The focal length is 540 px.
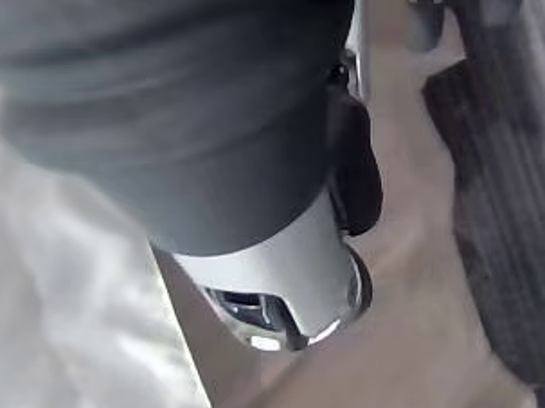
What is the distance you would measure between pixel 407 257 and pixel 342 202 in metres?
0.323

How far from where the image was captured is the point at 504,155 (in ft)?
2.094

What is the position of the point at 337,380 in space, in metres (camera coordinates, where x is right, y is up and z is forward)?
(0.040, -0.104, 0.331)

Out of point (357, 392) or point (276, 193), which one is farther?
point (357, 392)

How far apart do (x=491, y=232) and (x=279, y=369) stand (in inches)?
18.92

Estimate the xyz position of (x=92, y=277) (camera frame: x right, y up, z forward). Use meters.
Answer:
(-0.070, -0.029, 0.237)

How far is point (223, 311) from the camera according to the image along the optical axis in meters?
0.101

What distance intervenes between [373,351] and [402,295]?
51 millimetres

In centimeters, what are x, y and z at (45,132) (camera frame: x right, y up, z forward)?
(-2.4, 0.8, 6.4)

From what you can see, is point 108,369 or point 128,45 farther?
point 108,369

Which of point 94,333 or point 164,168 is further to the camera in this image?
point 94,333

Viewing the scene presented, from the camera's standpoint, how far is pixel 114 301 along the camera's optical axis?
241mm

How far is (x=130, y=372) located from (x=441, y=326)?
24.4 centimetres

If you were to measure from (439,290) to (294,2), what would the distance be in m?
0.385

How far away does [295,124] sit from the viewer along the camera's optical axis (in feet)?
0.225

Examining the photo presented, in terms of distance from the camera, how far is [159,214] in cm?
7.4

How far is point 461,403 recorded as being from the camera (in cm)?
39.0

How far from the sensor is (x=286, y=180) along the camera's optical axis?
7.3 cm

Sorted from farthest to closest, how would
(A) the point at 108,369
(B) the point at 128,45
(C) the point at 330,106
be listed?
(A) the point at 108,369 → (C) the point at 330,106 → (B) the point at 128,45

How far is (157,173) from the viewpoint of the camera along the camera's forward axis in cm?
6.7

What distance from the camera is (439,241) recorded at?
1.412ft

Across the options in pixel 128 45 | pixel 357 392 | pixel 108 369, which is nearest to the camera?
pixel 128 45

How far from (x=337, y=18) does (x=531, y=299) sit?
28.40 inches
